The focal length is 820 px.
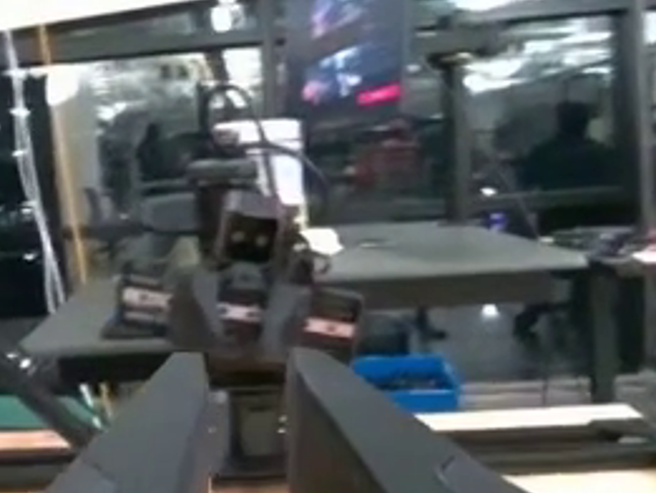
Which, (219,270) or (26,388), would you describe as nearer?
(219,270)

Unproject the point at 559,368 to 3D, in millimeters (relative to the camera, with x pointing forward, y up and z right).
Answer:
(3483, -486, 894)

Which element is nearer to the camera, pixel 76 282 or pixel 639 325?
pixel 639 325

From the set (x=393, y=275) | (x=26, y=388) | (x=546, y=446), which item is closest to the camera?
(x=26, y=388)

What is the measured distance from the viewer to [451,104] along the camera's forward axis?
5.400 ft

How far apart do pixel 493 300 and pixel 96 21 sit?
3104mm

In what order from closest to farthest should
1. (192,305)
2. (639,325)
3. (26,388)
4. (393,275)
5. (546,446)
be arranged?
(192,305), (26,388), (546,446), (393,275), (639,325)

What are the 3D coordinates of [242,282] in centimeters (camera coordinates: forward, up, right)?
(61.7, -2.8, -6.6)

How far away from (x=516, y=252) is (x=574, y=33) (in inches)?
108.81

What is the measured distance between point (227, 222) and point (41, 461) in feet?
1.17

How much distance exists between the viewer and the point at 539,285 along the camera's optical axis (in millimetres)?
1135

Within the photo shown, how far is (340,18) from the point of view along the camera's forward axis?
141.8cm

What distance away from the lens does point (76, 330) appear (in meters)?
1.18

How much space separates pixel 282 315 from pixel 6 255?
3357mm

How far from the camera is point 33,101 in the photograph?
3.68m

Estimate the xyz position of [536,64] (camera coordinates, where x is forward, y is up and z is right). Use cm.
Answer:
(376.1, 79.3, 87.8)

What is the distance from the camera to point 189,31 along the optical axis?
375.9 centimetres

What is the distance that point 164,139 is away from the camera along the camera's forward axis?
3791 millimetres

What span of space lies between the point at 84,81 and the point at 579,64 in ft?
7.26

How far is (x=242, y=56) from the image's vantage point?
3.81 metres

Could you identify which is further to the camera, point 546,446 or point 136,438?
point 546,446

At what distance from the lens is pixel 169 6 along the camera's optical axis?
3.62 metres

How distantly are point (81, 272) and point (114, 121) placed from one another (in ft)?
2.41
